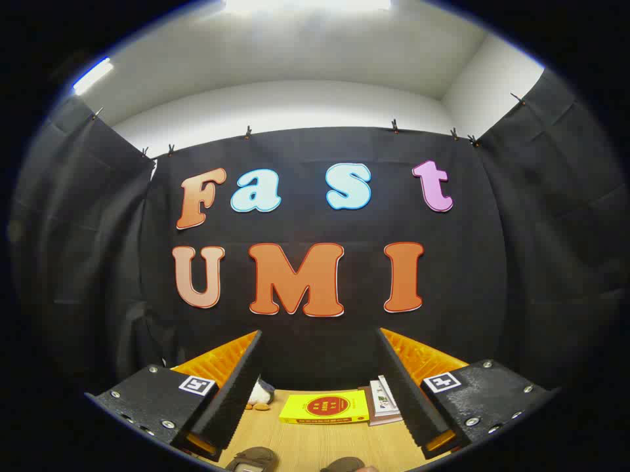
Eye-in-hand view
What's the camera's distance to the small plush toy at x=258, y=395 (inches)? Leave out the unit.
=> 18.8
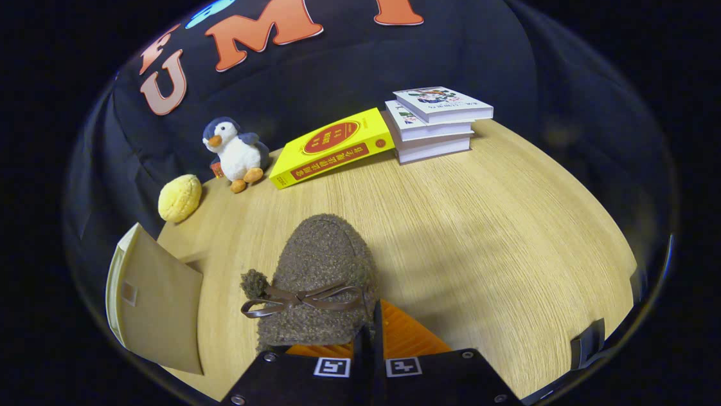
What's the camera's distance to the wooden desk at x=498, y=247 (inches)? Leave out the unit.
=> 8.4
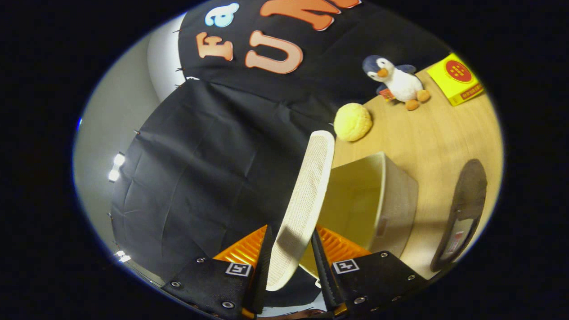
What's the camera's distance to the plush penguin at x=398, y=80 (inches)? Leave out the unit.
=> 10.5
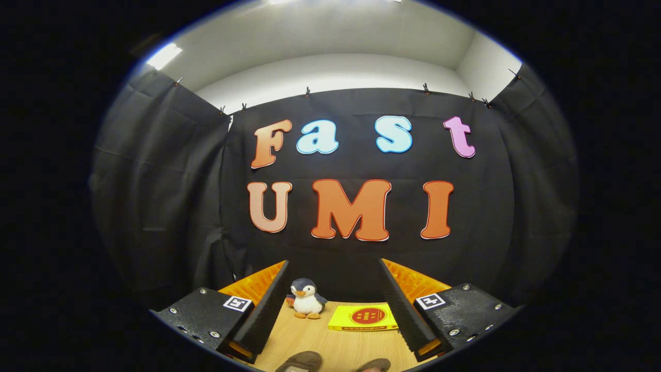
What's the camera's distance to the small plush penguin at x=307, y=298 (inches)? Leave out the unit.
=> 20.9
